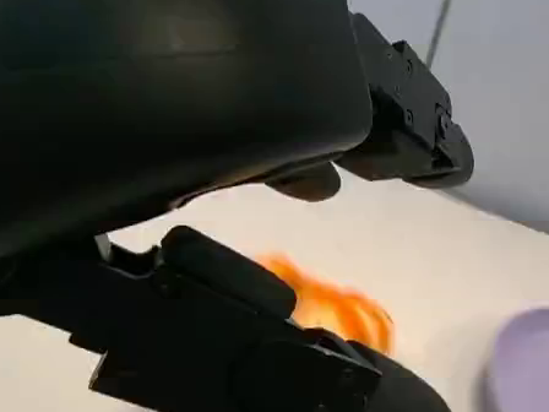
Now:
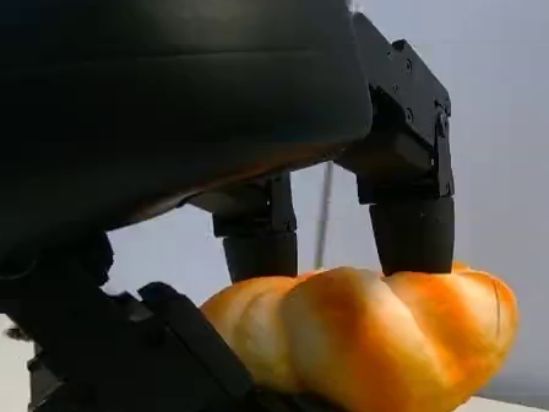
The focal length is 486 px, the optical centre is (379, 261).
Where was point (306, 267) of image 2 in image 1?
hidden
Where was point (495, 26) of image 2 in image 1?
out of view
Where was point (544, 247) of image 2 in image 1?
out of view
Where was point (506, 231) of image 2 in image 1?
out of view
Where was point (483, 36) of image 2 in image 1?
out of view
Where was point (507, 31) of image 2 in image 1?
out of view
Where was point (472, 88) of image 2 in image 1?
out of view
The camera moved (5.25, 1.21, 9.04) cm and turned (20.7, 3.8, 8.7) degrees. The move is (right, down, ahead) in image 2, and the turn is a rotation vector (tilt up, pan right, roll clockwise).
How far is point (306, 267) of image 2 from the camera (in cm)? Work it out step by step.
Same point in image 1: hidden, so can't triangulate
Estimated depth ≈ 48.0 cm
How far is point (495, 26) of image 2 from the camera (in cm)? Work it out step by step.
Same point in image 1: out of view, so can't triangulate
Estimated depth ≈ 39.5 cm
